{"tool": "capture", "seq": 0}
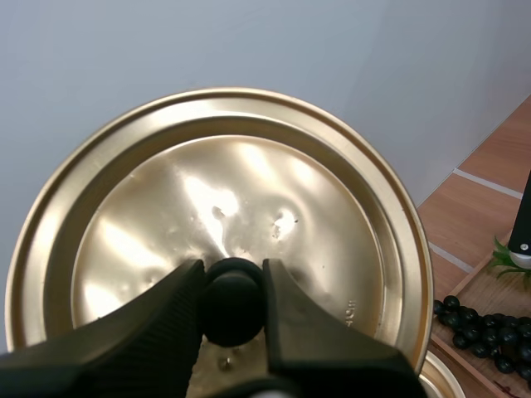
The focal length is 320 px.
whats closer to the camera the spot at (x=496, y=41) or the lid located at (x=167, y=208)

the lid located at (x=167, y=208)

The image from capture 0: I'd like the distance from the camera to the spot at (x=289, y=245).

15.1cm

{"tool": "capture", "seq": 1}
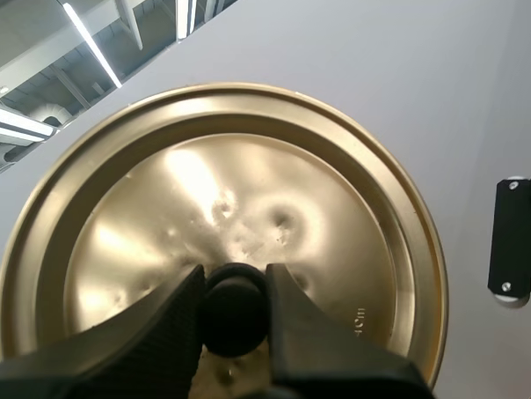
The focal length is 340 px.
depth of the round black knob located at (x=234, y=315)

11.6cm

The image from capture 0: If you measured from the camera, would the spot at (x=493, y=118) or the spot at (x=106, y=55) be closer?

the spot at (x=106, y=55)

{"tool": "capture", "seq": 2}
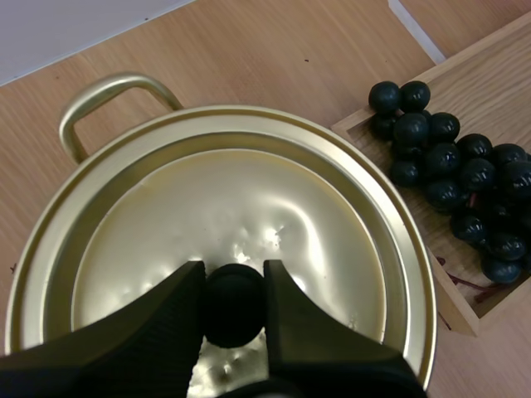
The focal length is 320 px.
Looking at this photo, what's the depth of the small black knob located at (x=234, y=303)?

11.5cm

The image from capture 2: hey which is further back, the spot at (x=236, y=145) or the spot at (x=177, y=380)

the spot at (x=236, y=145)

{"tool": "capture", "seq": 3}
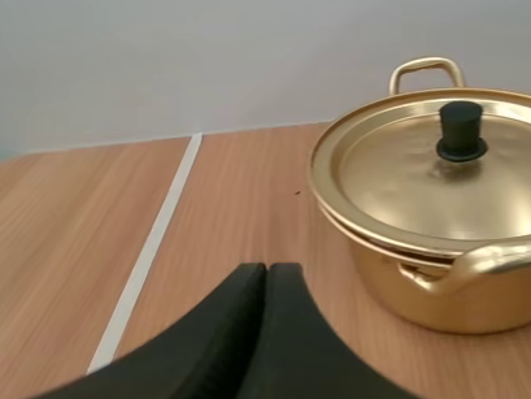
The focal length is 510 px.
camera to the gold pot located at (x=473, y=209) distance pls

23.1cm

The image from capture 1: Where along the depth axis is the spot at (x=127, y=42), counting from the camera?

288.4cm

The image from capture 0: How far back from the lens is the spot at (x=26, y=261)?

13.5cm

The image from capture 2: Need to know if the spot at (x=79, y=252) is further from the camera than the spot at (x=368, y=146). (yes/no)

no

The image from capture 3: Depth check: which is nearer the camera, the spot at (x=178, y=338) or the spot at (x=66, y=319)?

the spot at (x=178, y=338)

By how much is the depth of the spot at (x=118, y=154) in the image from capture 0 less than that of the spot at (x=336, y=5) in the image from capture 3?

27.9cm

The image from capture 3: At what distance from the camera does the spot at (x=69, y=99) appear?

50.6cm

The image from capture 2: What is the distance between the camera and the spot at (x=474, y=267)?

22.0cm

